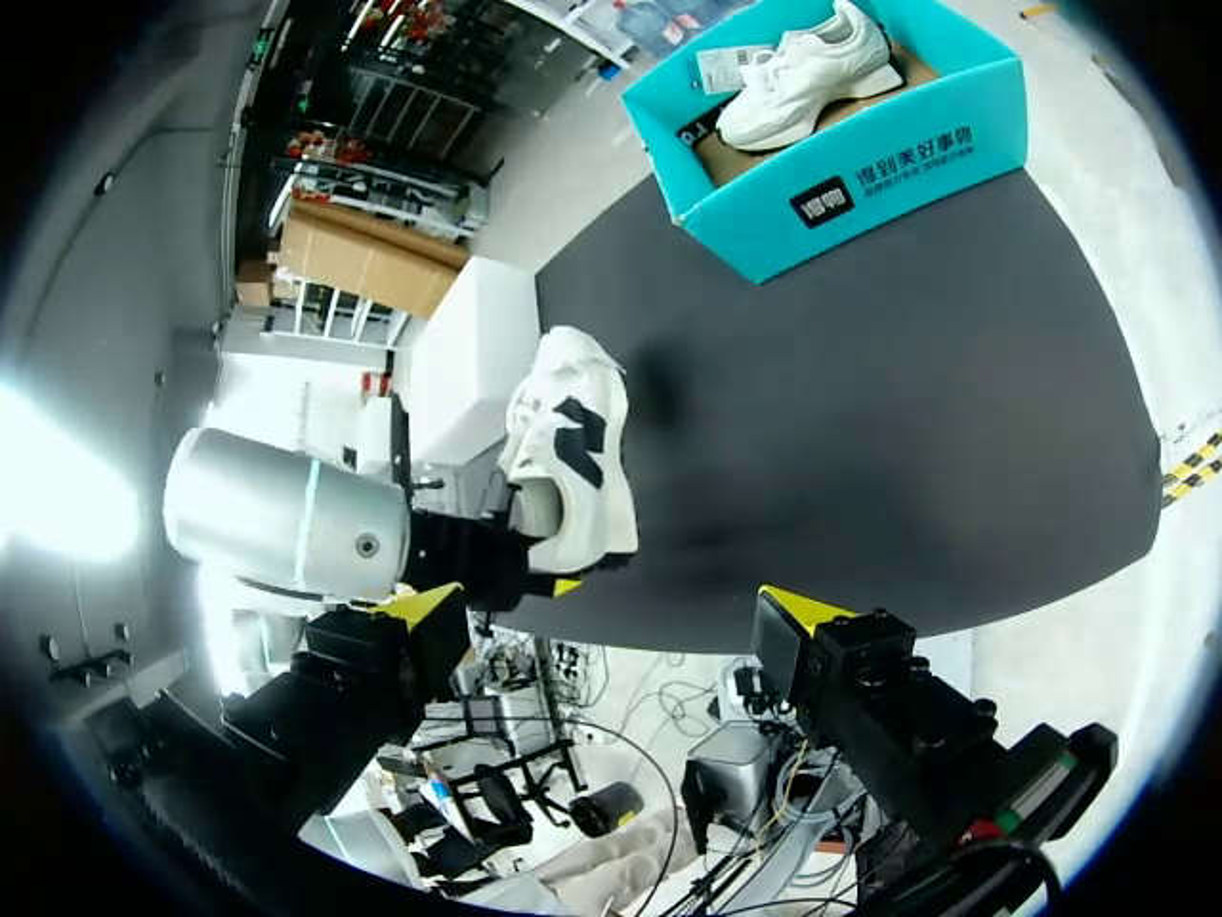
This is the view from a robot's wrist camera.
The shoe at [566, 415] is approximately 0.130 m in width.
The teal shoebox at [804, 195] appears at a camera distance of 0.279 m.
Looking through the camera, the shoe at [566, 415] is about 0.416 m away.
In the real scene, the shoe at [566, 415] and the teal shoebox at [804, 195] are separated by 0.322 m, point to point.
